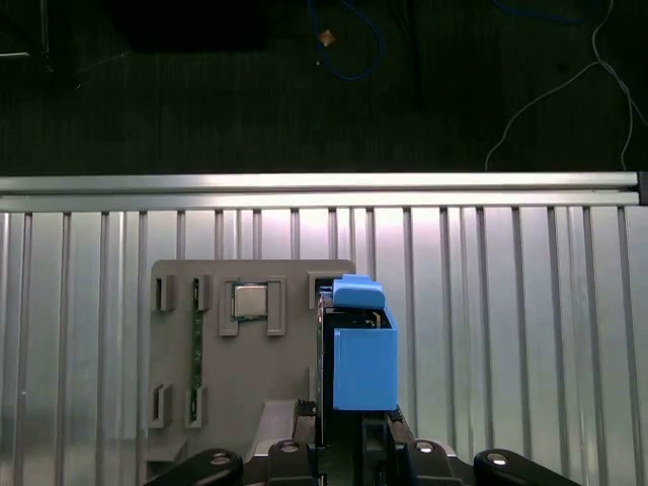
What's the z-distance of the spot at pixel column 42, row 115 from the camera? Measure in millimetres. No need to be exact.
1254mm.
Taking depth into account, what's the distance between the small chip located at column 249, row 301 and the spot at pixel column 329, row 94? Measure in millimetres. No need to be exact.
1039mm.
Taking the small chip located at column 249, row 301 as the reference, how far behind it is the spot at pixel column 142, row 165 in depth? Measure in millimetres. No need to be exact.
850mm.
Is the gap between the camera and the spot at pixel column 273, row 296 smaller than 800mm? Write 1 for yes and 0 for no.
1
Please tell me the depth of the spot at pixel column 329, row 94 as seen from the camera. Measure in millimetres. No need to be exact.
1279mm.
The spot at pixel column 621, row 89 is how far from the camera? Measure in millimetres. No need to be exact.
1321mm.
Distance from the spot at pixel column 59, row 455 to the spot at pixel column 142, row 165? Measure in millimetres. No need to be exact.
1017mm.
